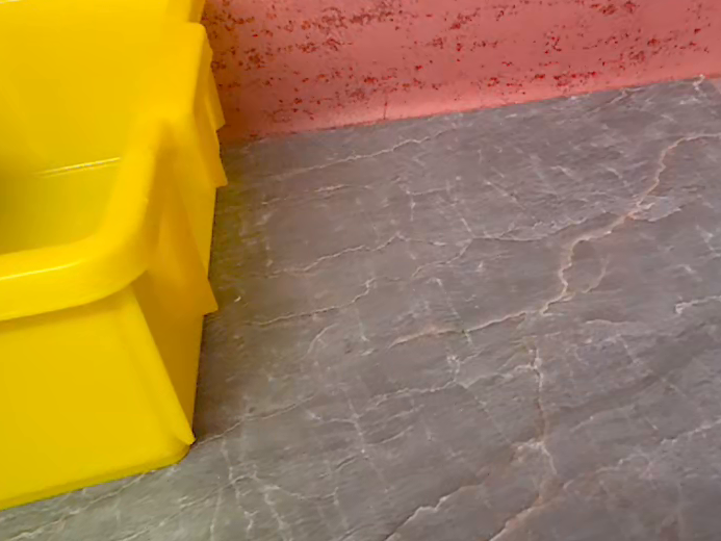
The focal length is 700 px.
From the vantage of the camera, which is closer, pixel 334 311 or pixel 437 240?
pixel 334 311

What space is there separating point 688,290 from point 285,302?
18.3 cm

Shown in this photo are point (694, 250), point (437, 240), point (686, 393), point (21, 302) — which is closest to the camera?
point (21, 302)

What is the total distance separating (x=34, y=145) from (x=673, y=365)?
360 millimetres

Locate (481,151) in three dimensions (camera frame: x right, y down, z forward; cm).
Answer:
(7.3, -6.6, 40.2)

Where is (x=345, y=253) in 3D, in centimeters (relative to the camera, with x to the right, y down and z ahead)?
(-0.4, -0.9, 35.4)

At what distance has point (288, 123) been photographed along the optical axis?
1.585ft

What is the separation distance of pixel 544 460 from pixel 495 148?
20.5cm

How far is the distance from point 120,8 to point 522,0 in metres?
0.23

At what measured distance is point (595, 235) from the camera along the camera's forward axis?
12.93 inches

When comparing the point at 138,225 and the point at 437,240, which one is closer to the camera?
the point at 138,225

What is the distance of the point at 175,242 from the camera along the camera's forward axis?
26.9 centimetres

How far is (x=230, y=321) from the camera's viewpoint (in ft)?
1.09

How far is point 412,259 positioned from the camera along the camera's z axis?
341 millimetres

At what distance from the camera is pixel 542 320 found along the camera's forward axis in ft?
0.97

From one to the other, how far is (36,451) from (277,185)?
0.619 feet

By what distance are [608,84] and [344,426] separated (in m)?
0.32

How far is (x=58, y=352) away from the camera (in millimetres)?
232

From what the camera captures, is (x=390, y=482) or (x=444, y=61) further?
(x=444, y=61)

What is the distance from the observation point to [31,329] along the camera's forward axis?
0.737 ft

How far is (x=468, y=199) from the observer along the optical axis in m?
0.37

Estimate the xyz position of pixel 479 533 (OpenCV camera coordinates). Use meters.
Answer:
(0.040, 0.080, 0.231)

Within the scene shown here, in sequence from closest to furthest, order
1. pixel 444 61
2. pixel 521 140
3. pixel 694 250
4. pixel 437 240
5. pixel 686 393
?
pixel 686 393 < pixel 694 250 < pixel 437 240 < pixel 521 140 < pixel 444 61
